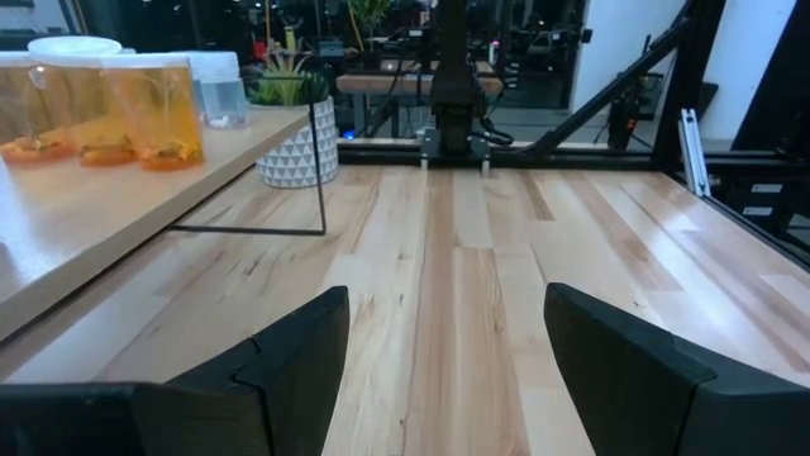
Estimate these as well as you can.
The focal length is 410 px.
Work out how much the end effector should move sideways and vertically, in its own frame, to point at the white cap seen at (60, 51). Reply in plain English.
Aligning the claw with the white cap seen at (60, 51) in the gripper's frame takes 8.5 in left and 2.9 in up.

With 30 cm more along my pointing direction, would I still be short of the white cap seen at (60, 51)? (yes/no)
No.

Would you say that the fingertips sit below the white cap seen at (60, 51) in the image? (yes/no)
Yes.

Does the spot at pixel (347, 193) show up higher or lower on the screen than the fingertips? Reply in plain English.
In the frame, the spot at pixel (347, 193) appears higher than the fingertips.

